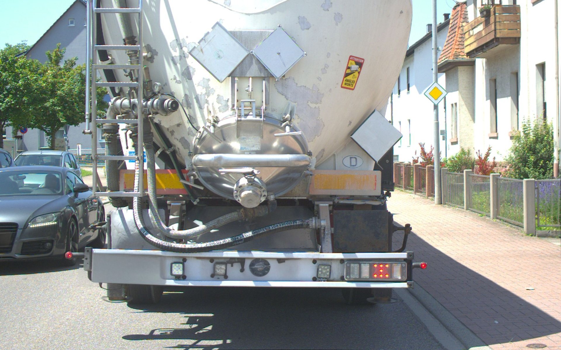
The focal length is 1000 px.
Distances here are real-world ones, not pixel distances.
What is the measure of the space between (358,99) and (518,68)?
23054 millimetres

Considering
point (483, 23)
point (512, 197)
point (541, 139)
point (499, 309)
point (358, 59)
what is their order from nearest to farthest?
1. point (358, 59)
2. point (499, 309)
3. point (512, 197)
4. point (541, 139)
5. point (483, 23)

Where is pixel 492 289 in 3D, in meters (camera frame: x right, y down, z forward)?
(2.27, 1.25, 10.66)

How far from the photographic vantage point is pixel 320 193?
7.60 metres

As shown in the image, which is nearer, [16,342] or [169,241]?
[169,241]

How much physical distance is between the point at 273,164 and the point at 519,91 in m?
23.7

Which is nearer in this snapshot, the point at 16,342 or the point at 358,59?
the point at 358,59

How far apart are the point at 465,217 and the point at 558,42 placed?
7.39 meters

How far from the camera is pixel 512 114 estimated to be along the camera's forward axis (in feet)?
99.0

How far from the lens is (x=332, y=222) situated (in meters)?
7.70

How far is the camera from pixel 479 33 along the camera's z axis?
102 feet

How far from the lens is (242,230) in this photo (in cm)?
756

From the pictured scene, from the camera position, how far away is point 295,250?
7.53m

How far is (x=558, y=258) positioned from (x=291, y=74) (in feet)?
24.7

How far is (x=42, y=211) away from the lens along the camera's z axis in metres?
13.2

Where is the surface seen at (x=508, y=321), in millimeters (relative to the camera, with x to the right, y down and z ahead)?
(2021, 1313, 8807)

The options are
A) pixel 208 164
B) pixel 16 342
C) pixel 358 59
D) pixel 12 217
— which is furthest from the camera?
pixel 12 217

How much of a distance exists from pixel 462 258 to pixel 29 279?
570 centimetres

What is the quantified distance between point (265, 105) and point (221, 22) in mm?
661

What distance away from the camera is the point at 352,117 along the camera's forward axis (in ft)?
24.3

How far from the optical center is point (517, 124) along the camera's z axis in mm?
29526

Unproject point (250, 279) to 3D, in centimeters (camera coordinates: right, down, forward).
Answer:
(-20, 76, 704)

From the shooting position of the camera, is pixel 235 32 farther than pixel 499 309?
No
